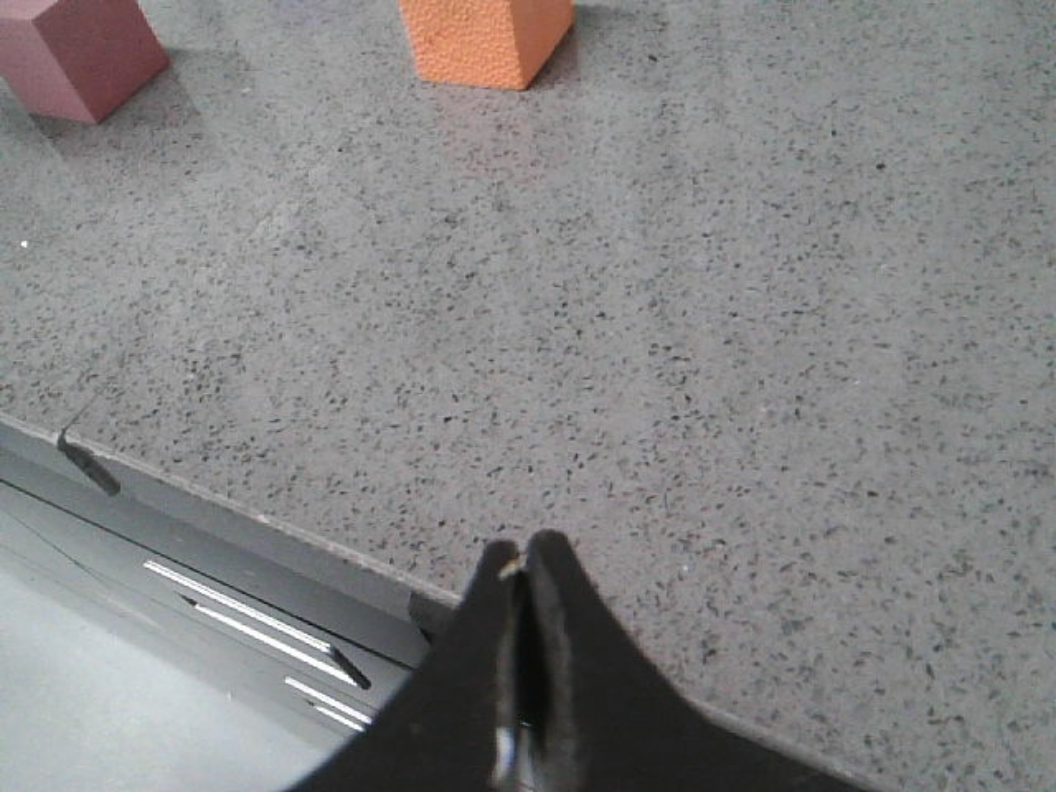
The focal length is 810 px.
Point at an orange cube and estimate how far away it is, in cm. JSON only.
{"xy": [482, 37], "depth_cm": 37.4}
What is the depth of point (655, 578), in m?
0.225
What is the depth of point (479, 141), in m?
0.369
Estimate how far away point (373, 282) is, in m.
0.321
